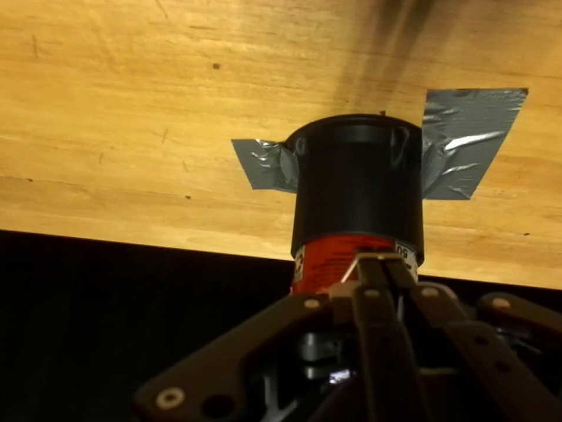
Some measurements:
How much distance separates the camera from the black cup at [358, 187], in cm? 24.3 centimeters
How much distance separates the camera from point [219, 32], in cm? 19.8 centimeters
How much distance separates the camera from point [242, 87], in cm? 23.2 centimeters
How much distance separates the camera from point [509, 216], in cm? 34.9 centimeters
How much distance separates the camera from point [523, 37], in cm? 18.0 centimeters
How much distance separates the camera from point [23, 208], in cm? 44.9 centimeters
